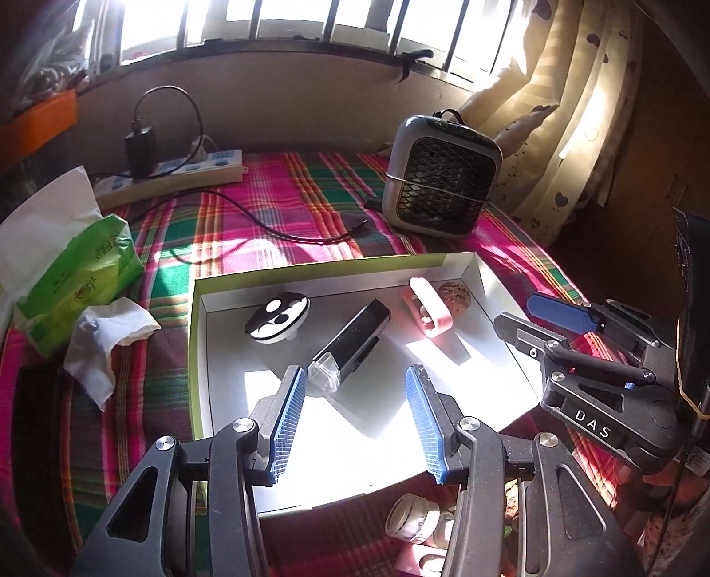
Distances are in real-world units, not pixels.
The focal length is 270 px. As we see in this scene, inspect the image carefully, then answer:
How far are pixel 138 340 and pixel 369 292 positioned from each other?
0.191 metres

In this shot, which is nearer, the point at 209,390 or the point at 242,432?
the point at 242,432

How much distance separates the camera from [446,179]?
247 millimetres

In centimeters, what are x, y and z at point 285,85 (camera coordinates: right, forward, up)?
(-12.7, 37.4, 39.6)

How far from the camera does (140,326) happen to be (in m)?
0.140

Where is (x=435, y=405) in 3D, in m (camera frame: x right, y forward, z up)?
(0.028, 0.086, -0.035)

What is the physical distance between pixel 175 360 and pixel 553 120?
0.879 meters

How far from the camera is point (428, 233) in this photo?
0.970 feet

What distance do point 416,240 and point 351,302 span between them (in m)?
0.124

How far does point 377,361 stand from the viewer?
0.609 ft

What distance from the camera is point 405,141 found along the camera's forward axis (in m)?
0.231

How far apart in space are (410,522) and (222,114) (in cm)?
58.8

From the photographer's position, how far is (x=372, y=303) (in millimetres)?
183

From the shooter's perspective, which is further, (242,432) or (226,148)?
(226,148)

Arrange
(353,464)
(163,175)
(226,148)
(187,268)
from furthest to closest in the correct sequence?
1. (226,148)
2. (163,175)
3. (187,268)
4. (353,464)

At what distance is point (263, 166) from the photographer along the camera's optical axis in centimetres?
37.4

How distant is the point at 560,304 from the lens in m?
0.152

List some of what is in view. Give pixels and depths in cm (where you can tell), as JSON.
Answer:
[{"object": "plaid cloth", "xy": [284, 208], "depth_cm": 29.5}, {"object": "shallow white box lid", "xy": [200, 285], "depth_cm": 16.5}, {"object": "round black-and-white disc", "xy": [277, 316], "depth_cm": 17.1}, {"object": "crumpled tissue", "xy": [109, 337]}, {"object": "green tissue pack", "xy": [79, 283]}]
